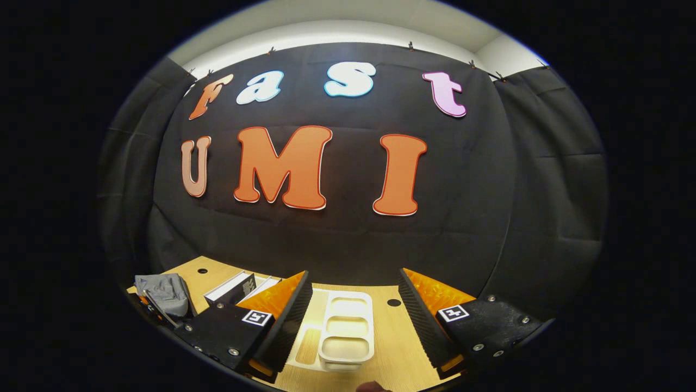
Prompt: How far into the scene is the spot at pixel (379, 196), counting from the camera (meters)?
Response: Approx. 0.585 meters.

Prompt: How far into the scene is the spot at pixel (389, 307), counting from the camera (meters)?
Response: Approx. 0.533 meters.

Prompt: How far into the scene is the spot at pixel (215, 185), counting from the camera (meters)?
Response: Approx. 0.575 meters.

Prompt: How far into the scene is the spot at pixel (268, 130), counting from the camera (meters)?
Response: Approx. 0.543 meters.

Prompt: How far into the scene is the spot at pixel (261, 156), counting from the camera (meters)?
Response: Approx. 0.552 meters.

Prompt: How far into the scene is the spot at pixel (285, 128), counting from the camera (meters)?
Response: Approx. 0.542 meters.

